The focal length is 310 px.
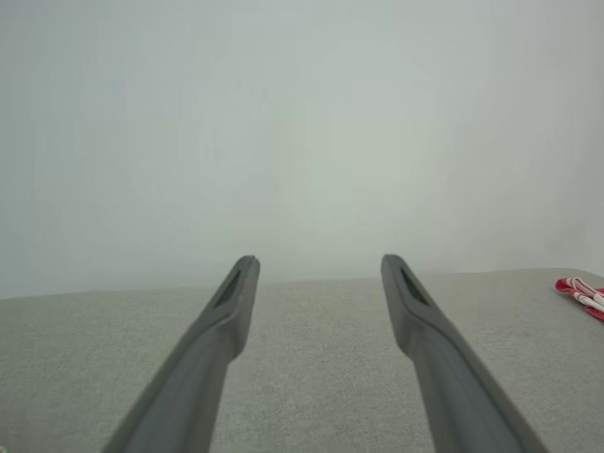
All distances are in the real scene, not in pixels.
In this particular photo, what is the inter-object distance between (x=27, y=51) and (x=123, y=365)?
0.411m

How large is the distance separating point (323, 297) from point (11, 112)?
0.482 m

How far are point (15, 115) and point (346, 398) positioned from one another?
1.766 feet

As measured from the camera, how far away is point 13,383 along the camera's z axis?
23.8cm

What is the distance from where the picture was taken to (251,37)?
0.444 m

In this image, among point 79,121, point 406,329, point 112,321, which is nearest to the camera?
point 406,329

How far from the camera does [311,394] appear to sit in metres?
0.236

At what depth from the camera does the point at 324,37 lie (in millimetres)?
461

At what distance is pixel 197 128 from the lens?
18.68 inches

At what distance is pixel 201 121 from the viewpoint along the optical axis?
471 mm

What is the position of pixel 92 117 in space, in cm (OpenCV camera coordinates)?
(-30.0, -15.6, 43.7)

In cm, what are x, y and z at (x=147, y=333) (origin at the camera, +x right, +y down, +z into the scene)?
(-14.7, 10.2, 29.7)

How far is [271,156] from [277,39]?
17.4 cm

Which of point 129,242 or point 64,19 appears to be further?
point 129,242

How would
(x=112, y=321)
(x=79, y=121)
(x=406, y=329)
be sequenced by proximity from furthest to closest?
(x=79, y=121) > (x=112, y=321) > (x=406, y=329)

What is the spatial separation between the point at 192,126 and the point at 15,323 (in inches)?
12.73

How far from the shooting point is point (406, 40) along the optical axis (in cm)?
48.3

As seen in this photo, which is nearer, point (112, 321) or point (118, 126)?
point (112, 321)

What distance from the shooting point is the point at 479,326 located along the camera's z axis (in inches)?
12.56

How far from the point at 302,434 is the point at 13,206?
533 mm

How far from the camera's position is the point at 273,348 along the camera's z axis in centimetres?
28.0

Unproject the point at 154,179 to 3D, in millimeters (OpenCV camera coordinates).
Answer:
(-234, -74, 490)
